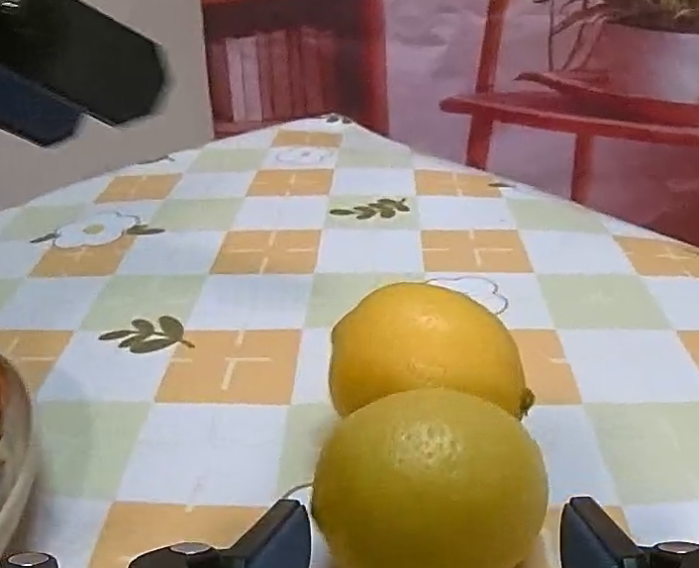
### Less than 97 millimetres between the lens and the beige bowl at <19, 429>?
Nope

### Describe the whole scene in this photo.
A gripper reaches toward two lemon-like fruits, one greenish yellow and one brighter yellow, on a table with a checkered cloth in orange, green and white. The cloth is decorated with flowers and leafy sprigs, and the rim of a pale container shows at the left edge. Behind the table is a backdrop showing red furniture, books and a potted plant.

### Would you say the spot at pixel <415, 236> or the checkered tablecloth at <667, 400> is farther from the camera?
The spot at pixel <415, 236>

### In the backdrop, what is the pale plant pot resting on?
A red piece of furniture

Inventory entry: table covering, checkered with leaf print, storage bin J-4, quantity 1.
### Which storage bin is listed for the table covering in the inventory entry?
The table covering is listed in storage bin J-4.

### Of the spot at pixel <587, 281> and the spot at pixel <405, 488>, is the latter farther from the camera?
Nope

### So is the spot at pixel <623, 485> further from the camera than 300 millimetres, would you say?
Nope

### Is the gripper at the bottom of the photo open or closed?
The gripper is open, with its two fingers apart.

